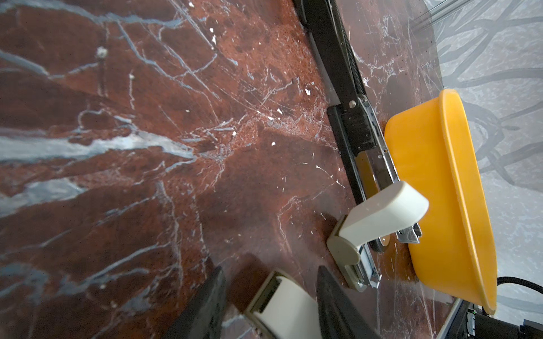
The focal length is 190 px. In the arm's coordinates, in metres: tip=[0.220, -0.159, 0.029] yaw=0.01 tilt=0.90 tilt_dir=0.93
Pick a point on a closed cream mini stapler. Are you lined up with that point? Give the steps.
Closed cream mini stapler: at (282, 305)
Where the gripper would land if lowered straight down: (245, 268)
Error right in the picture ≈ 0.005 m
Error up in the picture ≈ -0.011 m
Picture right, in the arm's axes = (cos(yaw), sin(yaw)) = (cos(0.01), sin(0.01)) = (1.000, 0.010)
Picture up, in the arm's axes = (-sin(yaw), cos(yaw)) = (-0.010, 1.000)
Move = error right × picture right + error up × picture up = 0.005 × (1.000, 0.010) + (-0.011) × (-0.010, 1.000) = (0.005, -0.011) m
Goal = tip + move = (0.220, -0.159) + (0.005, -0.011) = (0.225, -0.170) m
Distance to move = √(0.005² + (-0.011)²) = 0.012 m
Lined up (within 0.02 m)? 0.012 < 0.02, so yes
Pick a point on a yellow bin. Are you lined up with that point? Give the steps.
Yellow bin: at (426, 164)
Where the gripper would land if lowered straight down: (245, 268)
Error right in the picture ≈ 0.200 m
Error up in the picture ≈ 0.076 m
Picture right, in the arm's axes = (cos(yaw), sin(yaw)) = (cos(0.01), sin(0.01)) = (1.000, 0.010)
Picture up, in the arm's axes = (-sin(yaw), cos(yaw)) = (-0.010, 1.000)
Move = error right × picture right + error up × picture up = 0.200 × (1.000, 0.010) + 0.076 × (-0.010, 1.000) = (0.199, 0.078) m
Goal = tip + move = (0.220, -0.159) + (0.199, 0.078) = (0.419, -0.081) m
Distance to move = √(0.199² + 0.078²) = 0.214 m
Lined up (within 0.02 m)? 0.214 ≥ 0.02, so no
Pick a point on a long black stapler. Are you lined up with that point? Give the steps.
Long black stapler: at (358, 129)
Where the gripper would land if lowered straight down: (245, 268)
Error right in the picture ≈ 0.101 m
Error up in the picture ≈ 0.097 m
Picture right, in the arm's axes = (cos(yaw), sin(yaw)) = (cos(0.01), sin(0.01)) = (1.000, 0.010)
Picture up, in the arm's axes = (-sin(yaw), cos(yaw)) = (-0.010, 1.000)
Move = error right × picture right + error up × picture up = 0.101 × (1.000, 0.010) + 0.097 × (-0.010, 1.000) = (0.100, 0.098) m
Goal = tip + move = (0.220, -0.159) + (0.100, 0.098) = (0.320, -0.061) m
Distance to move = √(0.100² + 0.098²) = 0.140 m
Lined up (within 0.02 m)? 0.140 ≥ 0.02, so no
